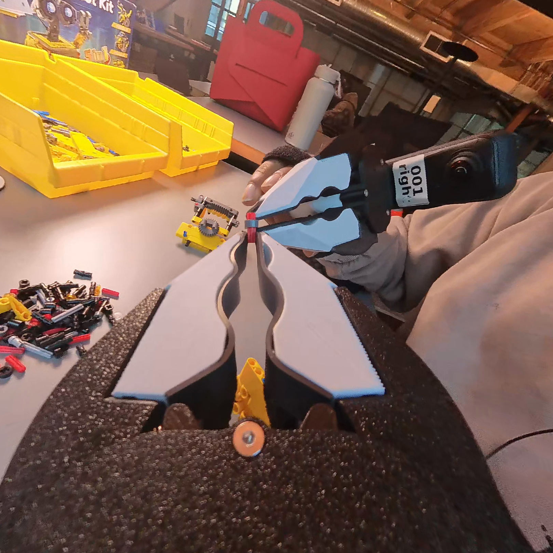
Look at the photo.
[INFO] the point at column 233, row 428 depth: 2.2 in
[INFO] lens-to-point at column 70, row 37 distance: 18.4 in
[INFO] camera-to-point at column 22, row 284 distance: 8.8 in
